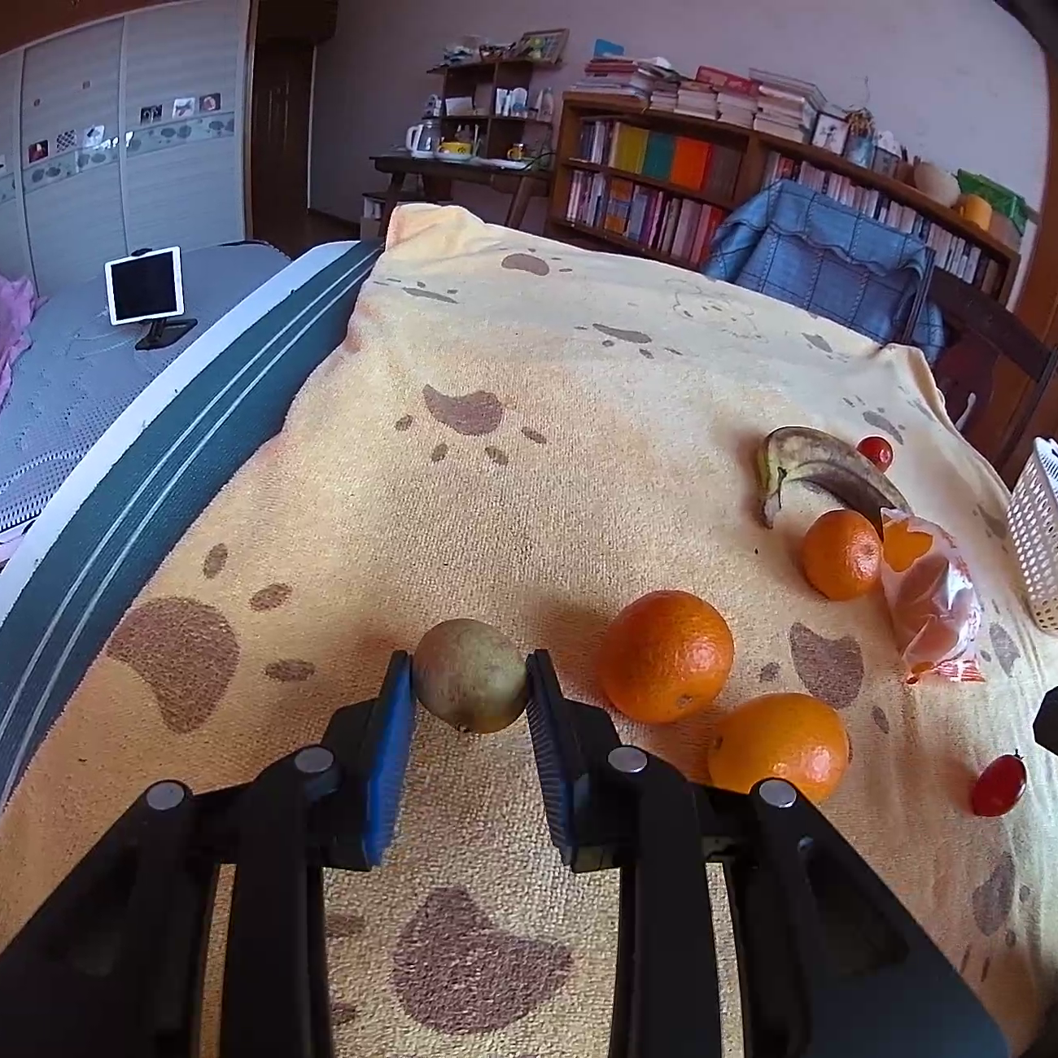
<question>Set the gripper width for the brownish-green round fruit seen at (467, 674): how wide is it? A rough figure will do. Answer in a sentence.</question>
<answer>To fit around the brownish-green round fruit seen at (467, 674), the fingers should spread 26mm.</answer>
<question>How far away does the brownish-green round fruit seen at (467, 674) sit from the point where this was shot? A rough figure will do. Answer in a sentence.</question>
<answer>The range from the camera to the brownish-green round fruit seen at (467, 674) is 107mm.</answer>
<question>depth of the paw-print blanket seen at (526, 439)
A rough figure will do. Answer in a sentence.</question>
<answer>Relative to the camera, the paw-print blanket sits at a depth of 229mm.</answer>
